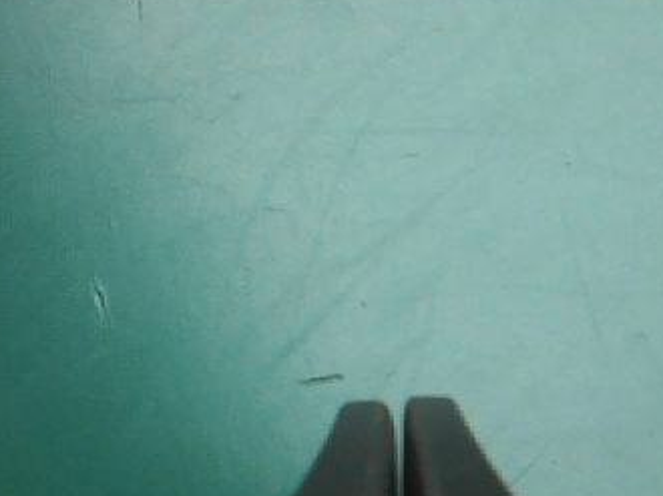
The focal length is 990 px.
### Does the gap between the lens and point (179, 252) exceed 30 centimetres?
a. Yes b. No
b

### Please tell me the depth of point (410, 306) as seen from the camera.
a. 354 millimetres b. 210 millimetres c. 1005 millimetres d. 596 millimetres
b

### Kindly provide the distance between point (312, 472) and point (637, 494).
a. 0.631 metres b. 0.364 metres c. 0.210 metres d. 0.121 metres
d

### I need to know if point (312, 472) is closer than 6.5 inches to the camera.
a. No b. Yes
b

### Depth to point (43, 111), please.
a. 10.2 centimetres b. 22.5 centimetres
b

